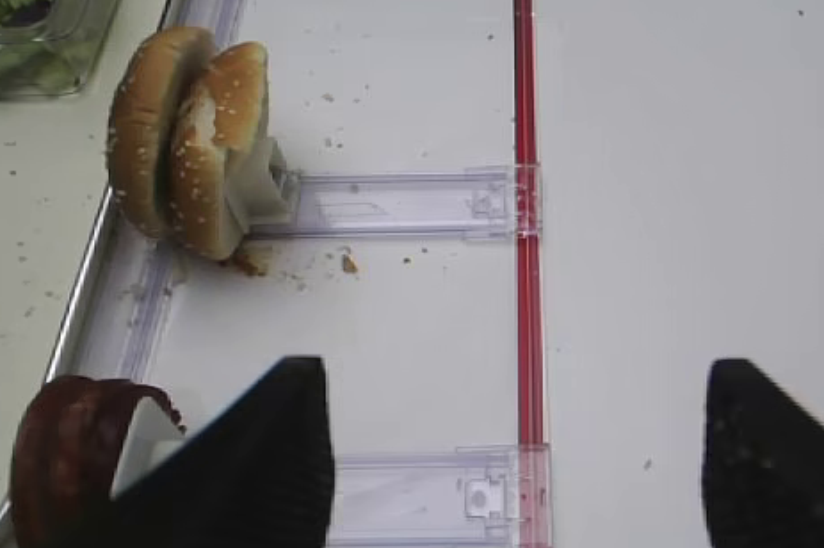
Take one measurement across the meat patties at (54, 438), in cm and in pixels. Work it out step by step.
True size: about 3.7 cm
Opposite edges: (25, 412), (109, 487)
Size in pixels = sqrt((109 - 25)^2 + (487 - 412)^2) = 113 px
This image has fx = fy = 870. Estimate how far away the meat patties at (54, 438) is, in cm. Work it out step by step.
Depth = focal length * true size / size in pixels = 870 * 3.7 / 113 = 28.5 cm
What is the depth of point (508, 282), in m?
0.382
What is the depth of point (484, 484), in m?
0.330
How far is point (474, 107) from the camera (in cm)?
44.2
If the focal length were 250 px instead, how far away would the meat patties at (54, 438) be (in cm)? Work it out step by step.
Depth = focal length * true size / size in pixels = 250 * 3.7 / 113 = 8.2 cm
